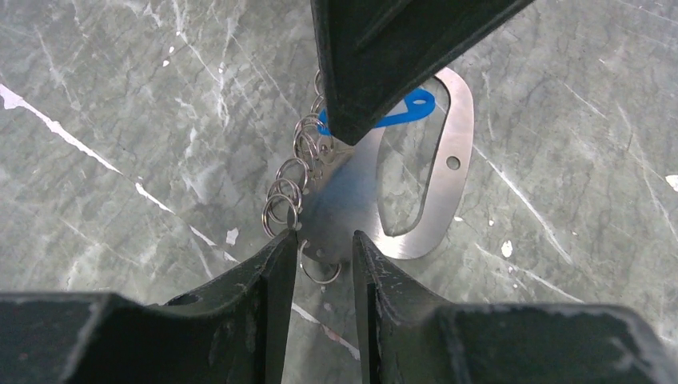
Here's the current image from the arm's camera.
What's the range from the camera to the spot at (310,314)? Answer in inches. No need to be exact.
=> I'd say 7 in.
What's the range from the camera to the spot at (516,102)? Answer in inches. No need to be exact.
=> I'd say 8 in.
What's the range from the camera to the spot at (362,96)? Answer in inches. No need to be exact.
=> I'd say 5 in.
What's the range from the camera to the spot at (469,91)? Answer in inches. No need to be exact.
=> I'd say 8 in.
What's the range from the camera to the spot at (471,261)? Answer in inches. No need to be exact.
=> I'd say 7 in.
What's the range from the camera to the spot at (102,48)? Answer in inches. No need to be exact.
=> I'd say 9 in.
